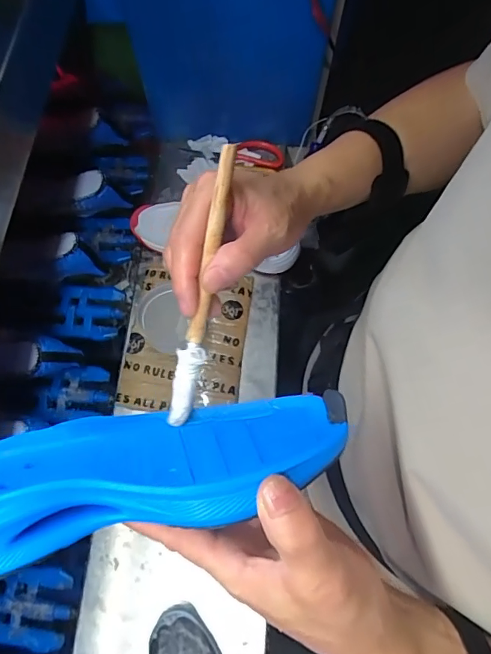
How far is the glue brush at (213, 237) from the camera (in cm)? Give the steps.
Opposite edges: (227, 143), (179, 425)
Physical span across the view ≈ 17.9 cm
Apparent span = sqrt((227 - 179)^2 + (425 - 143)^2) = 286 px
Focal length ≈ 450 px
Depth = focal length * physical span / apparent span = 450 * 17.9 / 286 = 28.2 cm
